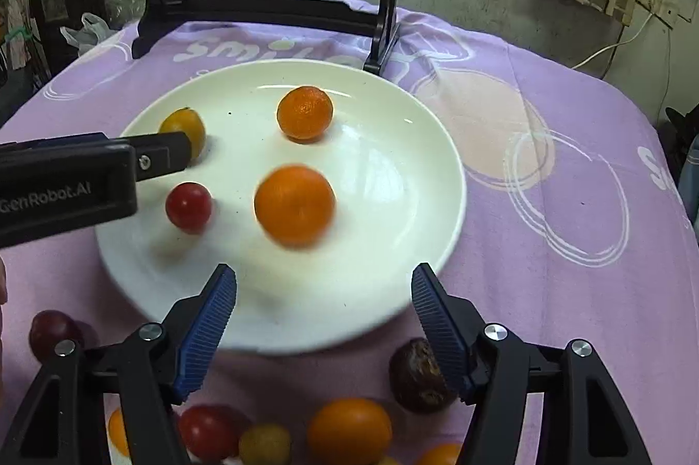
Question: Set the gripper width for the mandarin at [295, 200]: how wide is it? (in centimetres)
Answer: 4.4 centimetres.

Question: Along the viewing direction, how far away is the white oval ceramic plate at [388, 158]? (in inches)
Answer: 9.5 inches.

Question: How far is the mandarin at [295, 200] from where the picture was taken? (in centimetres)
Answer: 17.3 centimetres.

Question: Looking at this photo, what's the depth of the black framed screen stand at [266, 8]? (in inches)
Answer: 14.2 inches.

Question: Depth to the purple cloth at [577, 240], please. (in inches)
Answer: 7.5 inches.

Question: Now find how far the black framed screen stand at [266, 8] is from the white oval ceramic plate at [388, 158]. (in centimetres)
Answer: 26.9 centimetres.

